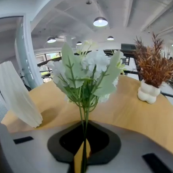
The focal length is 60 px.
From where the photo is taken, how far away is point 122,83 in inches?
14.01

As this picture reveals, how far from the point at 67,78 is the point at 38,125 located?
0.657 ft

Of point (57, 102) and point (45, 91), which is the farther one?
point (45, 91)

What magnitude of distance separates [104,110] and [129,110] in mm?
92

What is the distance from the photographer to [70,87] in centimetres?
9.9

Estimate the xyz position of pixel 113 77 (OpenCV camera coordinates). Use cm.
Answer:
(4.4, -1.4, 9.3)

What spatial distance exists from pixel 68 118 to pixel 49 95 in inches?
8.42

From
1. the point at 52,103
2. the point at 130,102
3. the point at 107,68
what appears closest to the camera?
the point at 107,68

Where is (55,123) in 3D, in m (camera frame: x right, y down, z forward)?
(-0.099, 0.116, 0.158)

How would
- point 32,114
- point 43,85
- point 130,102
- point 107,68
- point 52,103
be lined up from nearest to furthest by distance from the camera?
point 107,68 → point 32,114 → point 130,102 → point 52,103 → point 43,85

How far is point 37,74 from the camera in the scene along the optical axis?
119.0 cm

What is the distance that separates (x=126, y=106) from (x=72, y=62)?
22.7 cm

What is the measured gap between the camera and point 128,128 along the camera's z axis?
4.73 inches

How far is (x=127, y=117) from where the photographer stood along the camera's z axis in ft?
0.497

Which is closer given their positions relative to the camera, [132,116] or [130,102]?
[132,116]

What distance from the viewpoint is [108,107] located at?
20.1 cm

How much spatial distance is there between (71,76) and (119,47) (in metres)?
5.657

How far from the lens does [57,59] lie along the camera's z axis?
88.2cm

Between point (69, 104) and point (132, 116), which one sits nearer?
point (132, 116)

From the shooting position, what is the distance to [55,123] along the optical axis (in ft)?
0.514

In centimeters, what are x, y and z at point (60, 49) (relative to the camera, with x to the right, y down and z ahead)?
(-210.0, -304.4, 435.5)

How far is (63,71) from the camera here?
9.2 centimetres

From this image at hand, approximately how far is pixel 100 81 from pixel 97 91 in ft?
0.058
